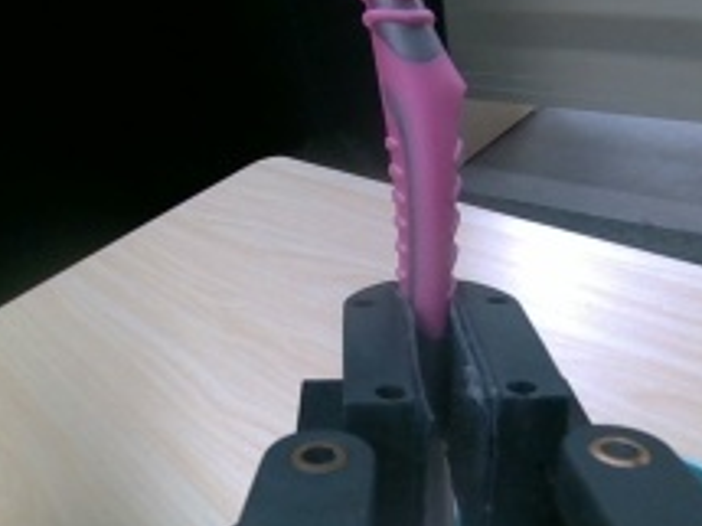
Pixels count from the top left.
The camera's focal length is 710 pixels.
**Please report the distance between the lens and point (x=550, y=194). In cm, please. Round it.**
around 189 centimetres

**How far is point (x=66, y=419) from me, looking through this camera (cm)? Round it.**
around 43 centimetres

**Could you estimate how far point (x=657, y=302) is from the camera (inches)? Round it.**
around 15 inches

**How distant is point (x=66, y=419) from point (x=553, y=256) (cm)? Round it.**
around 32 centimetres

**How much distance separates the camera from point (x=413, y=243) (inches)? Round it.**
around 4 inches

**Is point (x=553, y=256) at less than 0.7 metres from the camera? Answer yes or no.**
yes

